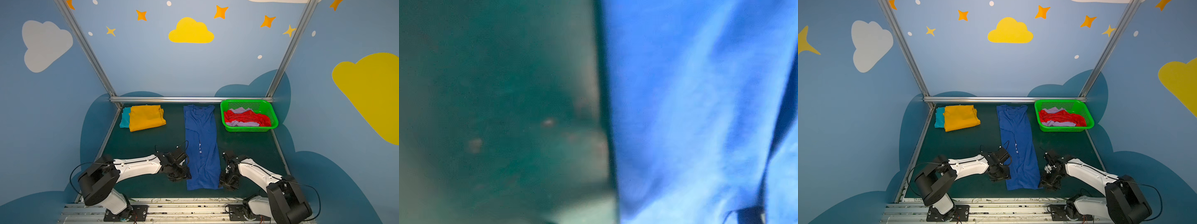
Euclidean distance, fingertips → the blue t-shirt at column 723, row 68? Close to 2.8 in.
